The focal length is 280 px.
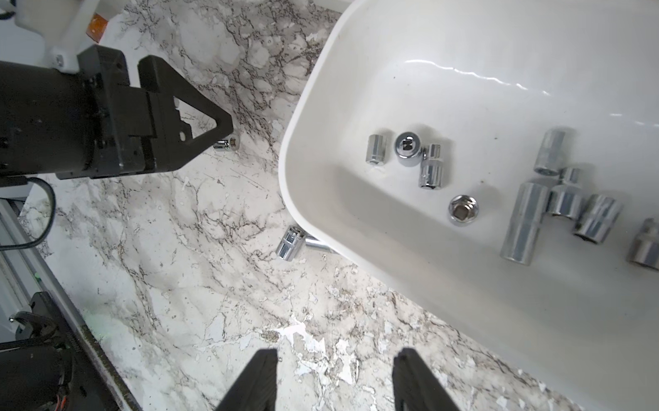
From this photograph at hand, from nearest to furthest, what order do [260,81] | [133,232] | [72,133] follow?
[72,133]
[260,81]
[133,232]

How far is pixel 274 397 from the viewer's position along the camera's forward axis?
0.097m

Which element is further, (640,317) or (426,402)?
(640,317)

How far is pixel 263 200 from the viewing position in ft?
0.874

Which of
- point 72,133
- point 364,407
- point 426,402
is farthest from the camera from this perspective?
point 364,407

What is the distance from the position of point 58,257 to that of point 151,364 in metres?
0.219

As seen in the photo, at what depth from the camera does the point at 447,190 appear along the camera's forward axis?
20.7 cm

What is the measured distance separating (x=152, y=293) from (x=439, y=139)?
1.058 ft

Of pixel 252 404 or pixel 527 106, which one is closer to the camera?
pixel 252 404

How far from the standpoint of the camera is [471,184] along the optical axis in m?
0.201

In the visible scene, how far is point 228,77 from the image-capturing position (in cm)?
30.4

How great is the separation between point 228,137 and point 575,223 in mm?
292

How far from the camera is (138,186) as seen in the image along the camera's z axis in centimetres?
33.5

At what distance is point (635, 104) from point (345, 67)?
175mm

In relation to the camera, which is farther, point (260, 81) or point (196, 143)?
point (260, 81)

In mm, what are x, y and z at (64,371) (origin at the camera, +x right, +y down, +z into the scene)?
(-299, 175, 309)

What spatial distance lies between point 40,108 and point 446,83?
24.7 centimetres

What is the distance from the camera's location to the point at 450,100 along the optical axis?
21.3 centimetres

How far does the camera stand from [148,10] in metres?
0.373

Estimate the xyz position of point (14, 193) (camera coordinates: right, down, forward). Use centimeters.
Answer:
(-52.3, -1.8, 45.7)

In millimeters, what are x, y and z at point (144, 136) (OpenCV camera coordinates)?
(-110, -38, 165)

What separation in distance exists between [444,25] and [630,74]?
103 millimetres

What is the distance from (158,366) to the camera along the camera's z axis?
288 millimetres
